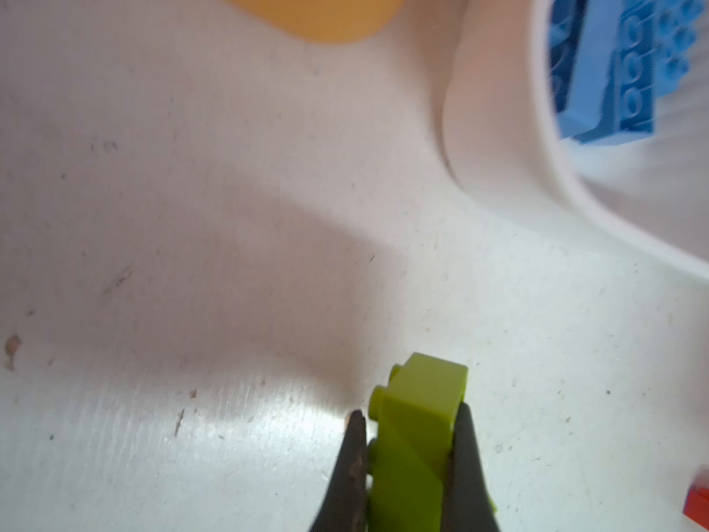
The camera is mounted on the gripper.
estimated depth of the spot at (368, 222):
0.134 meters.
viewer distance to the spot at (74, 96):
0.104 meters.
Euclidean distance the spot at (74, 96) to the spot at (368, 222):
0.110 meters.
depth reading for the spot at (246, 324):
0.125 meters.
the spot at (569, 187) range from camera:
0.083 meters.
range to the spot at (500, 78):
0.090 meters.
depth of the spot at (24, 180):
0.102 meters.
